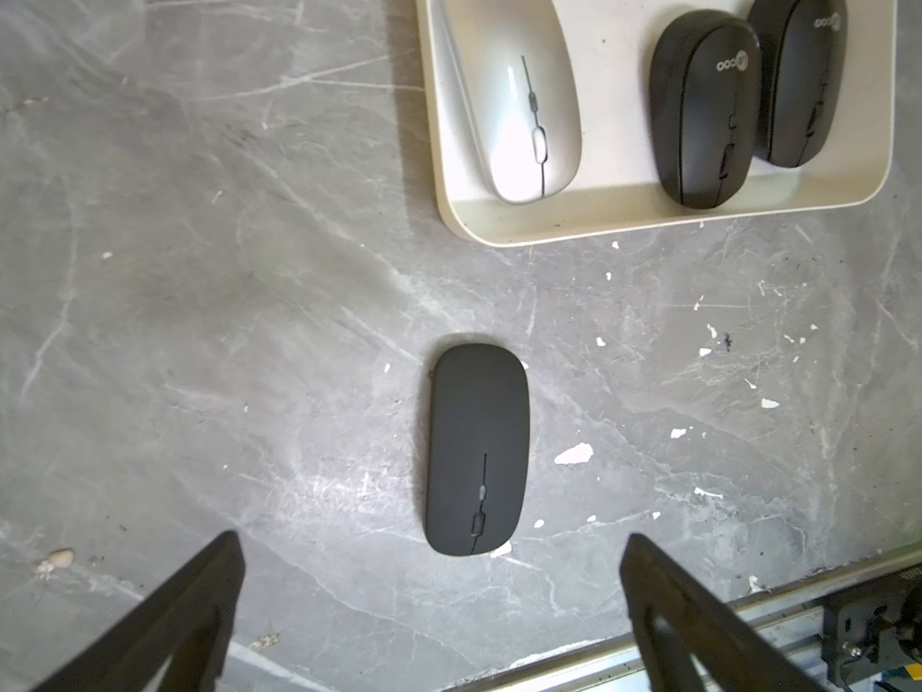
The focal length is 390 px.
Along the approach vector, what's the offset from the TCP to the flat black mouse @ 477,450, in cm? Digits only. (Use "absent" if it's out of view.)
9.1

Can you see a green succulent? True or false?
false

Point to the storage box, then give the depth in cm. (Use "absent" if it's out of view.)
648,218, 23.3 centimetres

